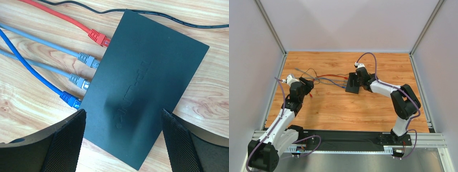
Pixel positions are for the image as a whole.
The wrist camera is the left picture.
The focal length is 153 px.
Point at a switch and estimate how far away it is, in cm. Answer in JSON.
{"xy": [141, 86], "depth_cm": 16.9}
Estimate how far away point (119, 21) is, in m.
0.195
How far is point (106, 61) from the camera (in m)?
0.175
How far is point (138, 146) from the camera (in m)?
0.173
